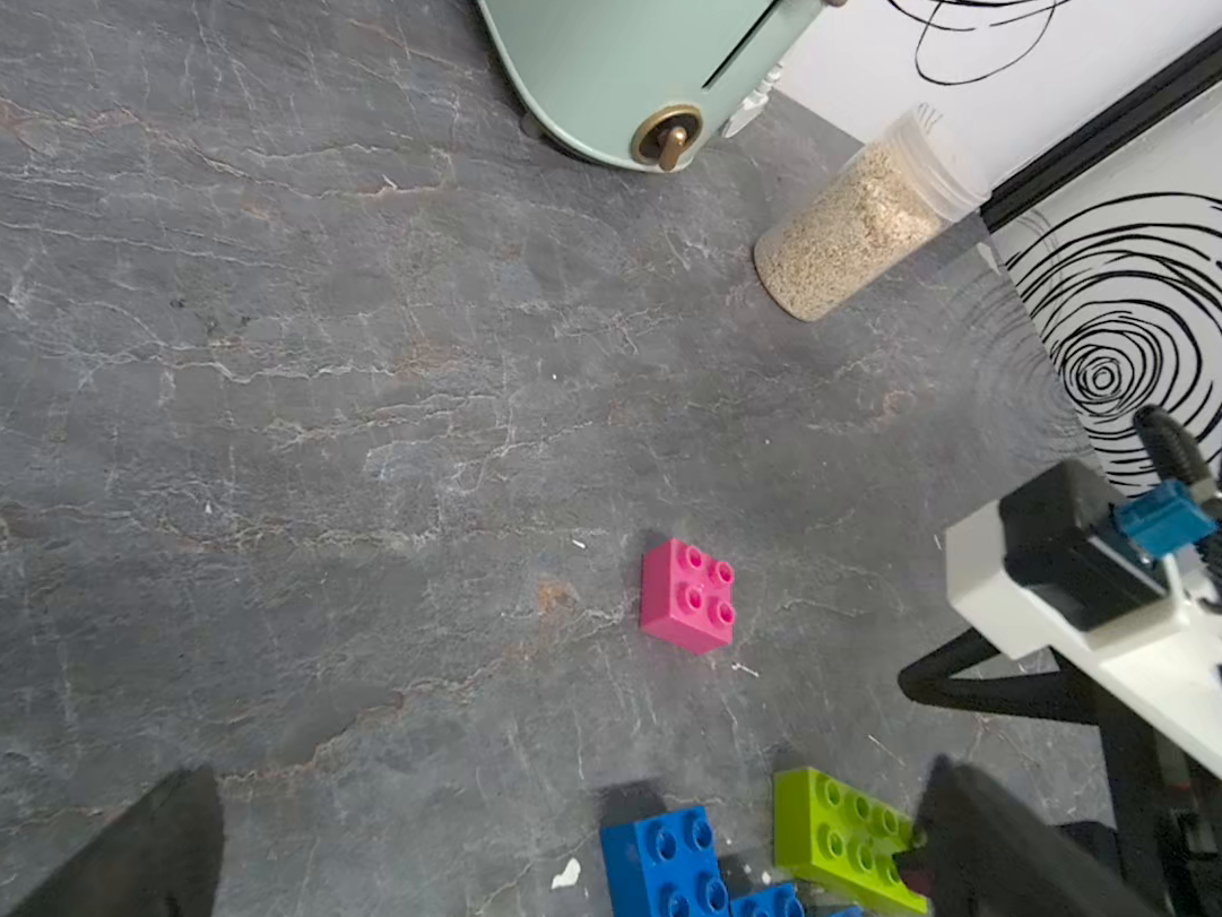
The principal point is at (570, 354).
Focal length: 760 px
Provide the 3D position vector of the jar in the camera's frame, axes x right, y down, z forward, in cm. (16.7, -7.4, 43.8)
